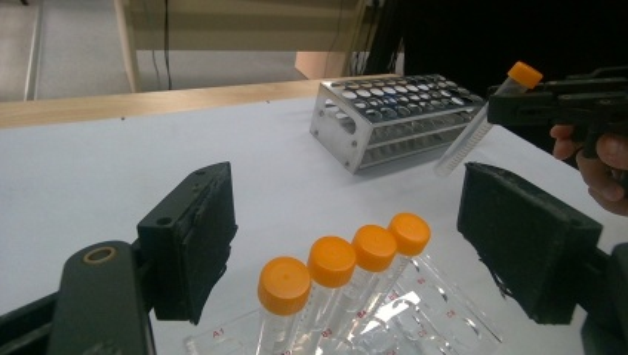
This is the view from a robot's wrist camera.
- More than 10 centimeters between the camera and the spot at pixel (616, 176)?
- yes
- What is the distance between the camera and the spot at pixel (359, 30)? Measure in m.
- 1.773 meters
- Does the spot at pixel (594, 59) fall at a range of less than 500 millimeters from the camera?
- no
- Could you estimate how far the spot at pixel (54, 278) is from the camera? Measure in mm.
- 229 millimeters
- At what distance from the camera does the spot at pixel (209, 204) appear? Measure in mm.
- 77 millimeters
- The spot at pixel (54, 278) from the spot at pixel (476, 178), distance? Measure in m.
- 0.280 meters
